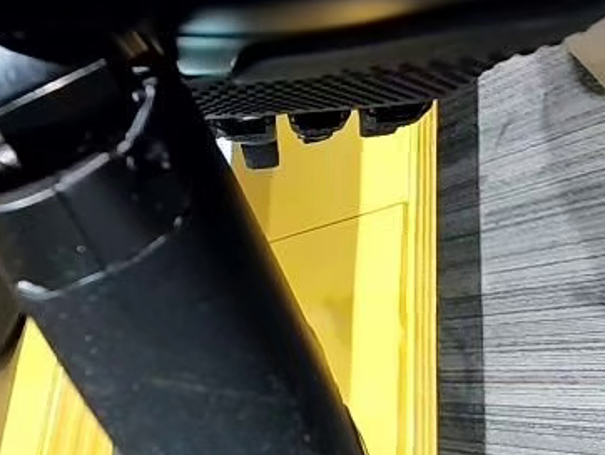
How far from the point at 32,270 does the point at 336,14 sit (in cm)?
4.8

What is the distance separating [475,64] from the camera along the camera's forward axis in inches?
2.95

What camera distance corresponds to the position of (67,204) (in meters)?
0.06

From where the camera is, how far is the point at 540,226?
2.305 feet

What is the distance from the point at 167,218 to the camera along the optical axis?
0.205ft

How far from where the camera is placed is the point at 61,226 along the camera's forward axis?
0.06 metres

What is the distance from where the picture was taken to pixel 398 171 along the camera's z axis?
0.66 metres

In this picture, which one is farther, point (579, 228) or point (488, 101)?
point (488, 101)

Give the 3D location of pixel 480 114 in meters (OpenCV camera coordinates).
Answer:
(0.272, -0.174, 0.818)

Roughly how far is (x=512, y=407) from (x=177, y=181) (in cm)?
70.8

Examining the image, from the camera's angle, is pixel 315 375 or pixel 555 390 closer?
pixel 315 375

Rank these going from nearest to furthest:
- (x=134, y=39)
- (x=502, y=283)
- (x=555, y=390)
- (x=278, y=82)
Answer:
(x=134, y=39), (x=278, y=82), (x=555, y=390), (x=502, y=283)

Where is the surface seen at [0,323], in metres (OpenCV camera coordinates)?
(-0.270, 0.085, 0.425)

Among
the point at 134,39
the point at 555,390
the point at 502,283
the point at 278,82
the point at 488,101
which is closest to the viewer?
the point at 134,39

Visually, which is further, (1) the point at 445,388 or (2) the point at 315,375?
(1) the point at 445,388

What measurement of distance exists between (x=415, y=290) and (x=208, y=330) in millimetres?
554

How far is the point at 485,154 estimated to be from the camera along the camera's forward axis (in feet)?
2.61

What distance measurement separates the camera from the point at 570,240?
0.67m

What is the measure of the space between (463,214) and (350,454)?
74.6 cm

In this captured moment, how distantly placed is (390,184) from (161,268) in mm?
622

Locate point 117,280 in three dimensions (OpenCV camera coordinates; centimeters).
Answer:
(-2.4, 0.7, 6.2)

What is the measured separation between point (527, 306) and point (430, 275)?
160mm

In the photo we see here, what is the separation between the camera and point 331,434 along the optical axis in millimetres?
83
